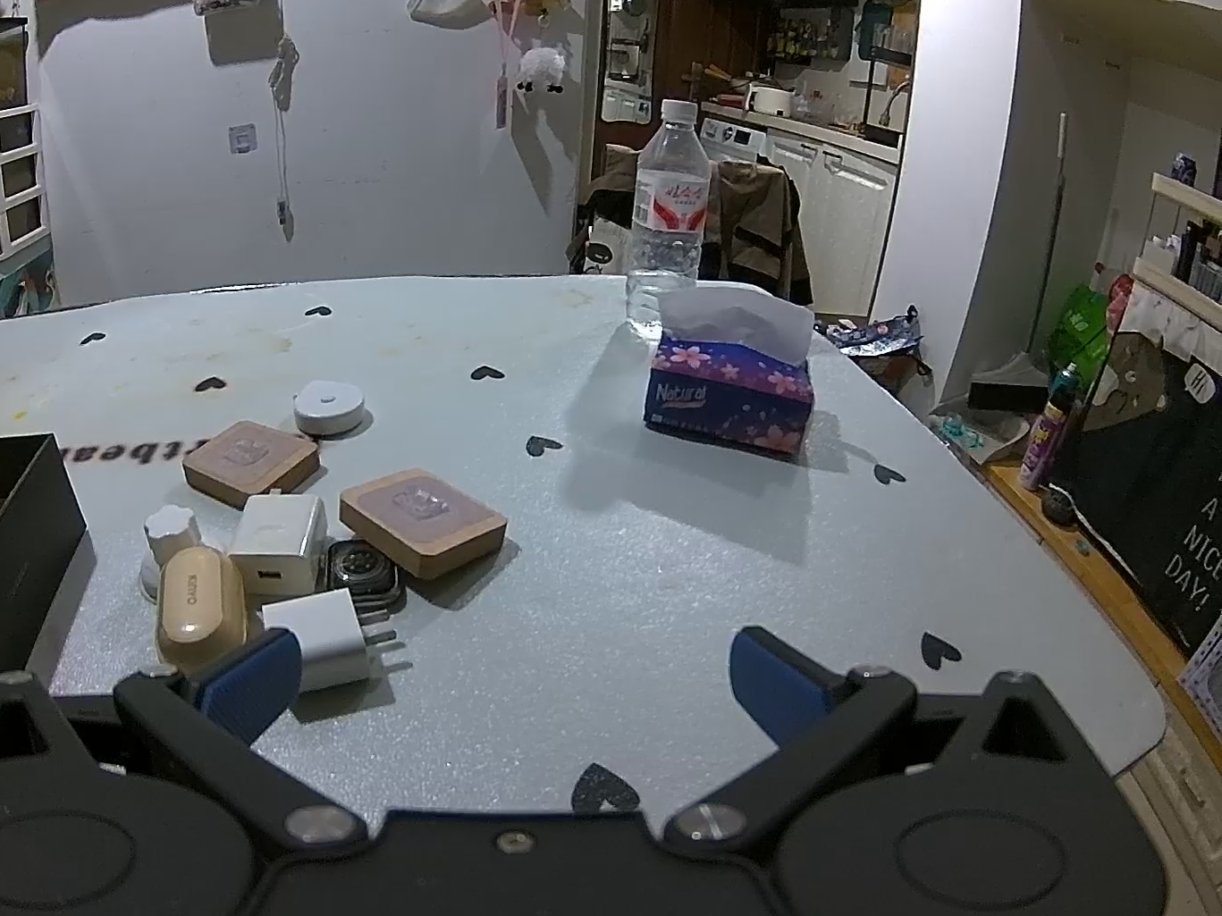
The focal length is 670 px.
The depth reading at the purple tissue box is 16.8 in.
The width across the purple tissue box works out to 2.6 in.
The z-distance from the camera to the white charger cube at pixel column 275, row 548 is 12.0 in.
